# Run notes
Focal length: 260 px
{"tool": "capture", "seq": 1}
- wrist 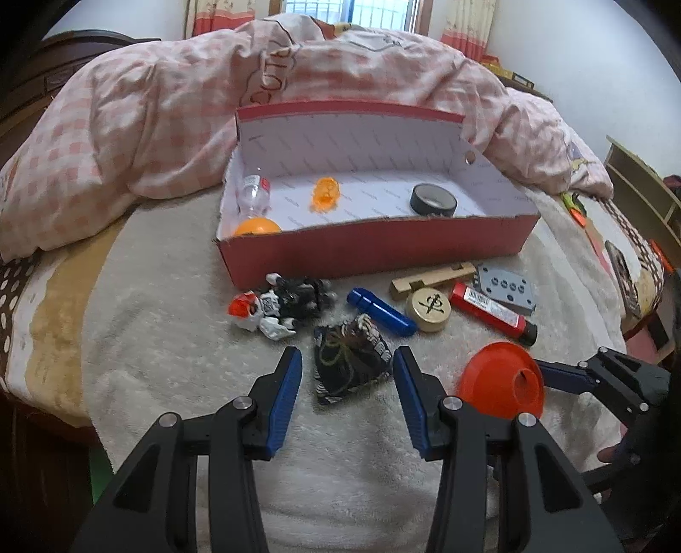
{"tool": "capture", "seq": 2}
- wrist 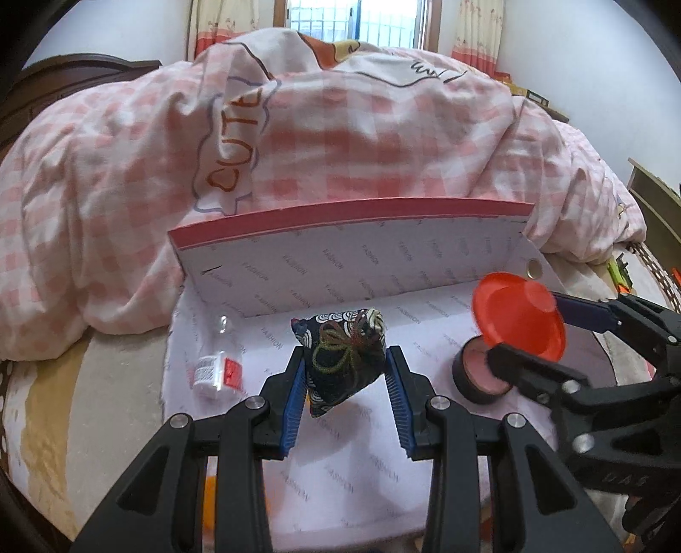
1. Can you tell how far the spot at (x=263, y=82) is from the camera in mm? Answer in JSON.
{"answer_mm": 155}
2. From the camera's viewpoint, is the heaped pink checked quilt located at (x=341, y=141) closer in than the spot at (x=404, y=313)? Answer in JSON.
{"answer": true}
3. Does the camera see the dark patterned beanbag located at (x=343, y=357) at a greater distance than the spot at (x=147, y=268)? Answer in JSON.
{"answer": false}
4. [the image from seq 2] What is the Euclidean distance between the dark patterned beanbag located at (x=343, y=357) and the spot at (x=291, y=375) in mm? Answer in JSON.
{"answer_mm": 21}
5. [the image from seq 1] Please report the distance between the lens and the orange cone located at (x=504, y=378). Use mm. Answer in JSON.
{"answer_mm": 119}
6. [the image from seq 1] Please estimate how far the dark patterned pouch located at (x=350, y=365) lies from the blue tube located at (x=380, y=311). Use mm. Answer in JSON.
{"answer_mm": 50}
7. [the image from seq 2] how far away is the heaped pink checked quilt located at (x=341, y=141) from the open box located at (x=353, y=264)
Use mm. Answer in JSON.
{"answer_mm": 88}
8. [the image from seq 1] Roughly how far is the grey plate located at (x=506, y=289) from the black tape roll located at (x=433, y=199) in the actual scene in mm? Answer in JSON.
{"answer_mm": 112}
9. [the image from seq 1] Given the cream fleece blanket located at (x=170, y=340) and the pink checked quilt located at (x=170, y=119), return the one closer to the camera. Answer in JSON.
{"answer": "cream fleece blanket"}
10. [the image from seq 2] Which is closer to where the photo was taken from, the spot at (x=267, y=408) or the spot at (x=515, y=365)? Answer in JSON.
{"answer": "spot at (x=267, y=408)"}
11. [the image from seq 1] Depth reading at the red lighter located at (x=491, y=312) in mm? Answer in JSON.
{"answer_mm": 168}
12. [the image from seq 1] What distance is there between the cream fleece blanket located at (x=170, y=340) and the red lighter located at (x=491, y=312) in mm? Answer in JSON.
{"answer_mm": 225}
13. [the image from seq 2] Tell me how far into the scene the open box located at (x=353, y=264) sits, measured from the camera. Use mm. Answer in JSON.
{"answer_mm": 182}
